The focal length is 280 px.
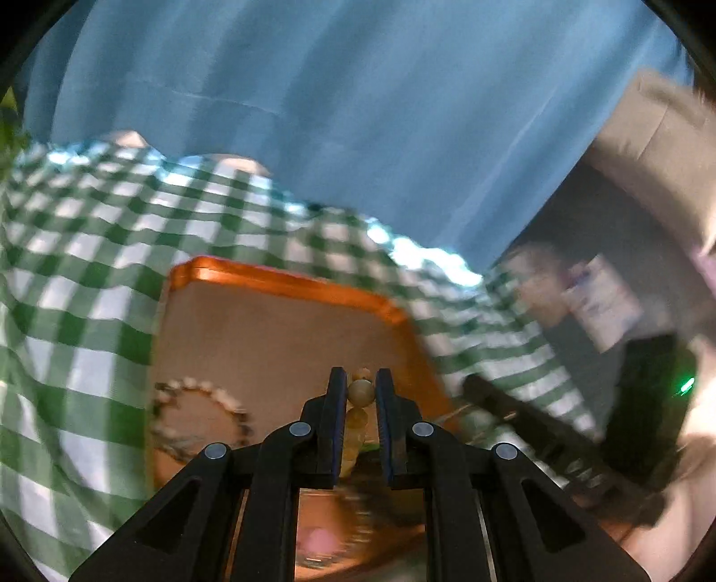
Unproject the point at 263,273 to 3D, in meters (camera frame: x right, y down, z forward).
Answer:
(-0.088, -0.026, 0.242)

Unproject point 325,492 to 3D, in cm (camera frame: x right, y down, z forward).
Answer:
(-2.2, 12.4, 14.8)

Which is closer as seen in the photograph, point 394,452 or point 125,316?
point 394,452

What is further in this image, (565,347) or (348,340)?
(565,347)

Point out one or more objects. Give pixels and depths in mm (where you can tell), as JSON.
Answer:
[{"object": "pearl-and-dark bracelet", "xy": [197, 412]}, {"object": "orange tray", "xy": [291, 282], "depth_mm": 258}, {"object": "dark storage bin", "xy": [604, 291]}, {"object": "beige box", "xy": [662, 179]}, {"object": "tan wooden bead bracelet", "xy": [360, 393]}]

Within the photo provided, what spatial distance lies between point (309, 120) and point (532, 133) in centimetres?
38.4

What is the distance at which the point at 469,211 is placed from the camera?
44.4 cm

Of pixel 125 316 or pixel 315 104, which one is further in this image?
pixel 315 104

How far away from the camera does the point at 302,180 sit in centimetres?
35.0

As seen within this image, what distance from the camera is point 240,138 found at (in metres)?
0.33

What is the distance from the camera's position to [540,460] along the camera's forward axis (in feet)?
0.32

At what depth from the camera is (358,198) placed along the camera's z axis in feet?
1.28

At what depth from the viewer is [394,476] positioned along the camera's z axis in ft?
0.21

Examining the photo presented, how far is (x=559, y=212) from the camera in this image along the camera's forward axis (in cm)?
47.4

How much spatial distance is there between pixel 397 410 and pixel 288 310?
17.8cm

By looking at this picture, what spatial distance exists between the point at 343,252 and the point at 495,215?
1.055 feet

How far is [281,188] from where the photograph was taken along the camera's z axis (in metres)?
0.37

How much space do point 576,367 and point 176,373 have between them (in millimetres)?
617
